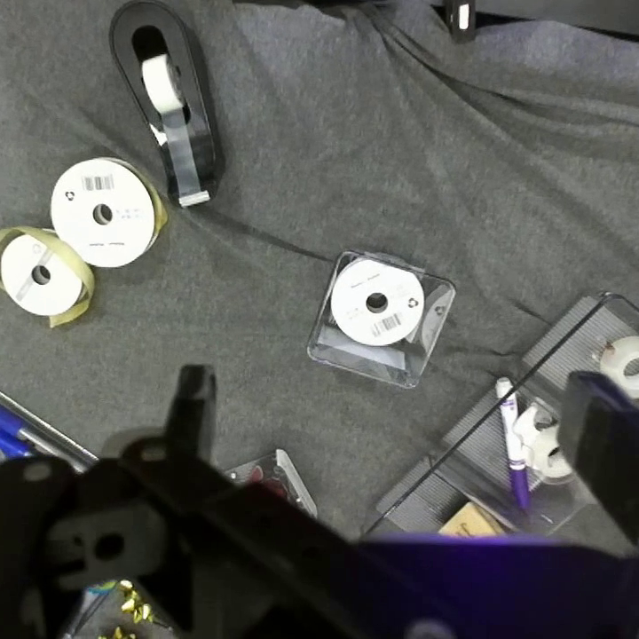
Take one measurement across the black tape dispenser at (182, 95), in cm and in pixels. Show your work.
Actual size ≈ 6.2 cm
Edge pixels: (140, 113), (209, 85)
Size in pixels = √((209 − 140)² + (113 − 85)²) = 74 px
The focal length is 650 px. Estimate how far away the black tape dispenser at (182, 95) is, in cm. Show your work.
Depth = focal length × actual size ÷ size in pixels = 650 × 6.2 ÷ 74 = 54.5 cm
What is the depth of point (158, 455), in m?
0.114
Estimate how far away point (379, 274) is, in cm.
58.0
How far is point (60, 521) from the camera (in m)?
0.100
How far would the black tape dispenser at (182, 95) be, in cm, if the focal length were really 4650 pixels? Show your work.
Depth = focal length × actual size ÷ size in pixels = 4650 × 6.2 ÷ 74 = 389.6 cm
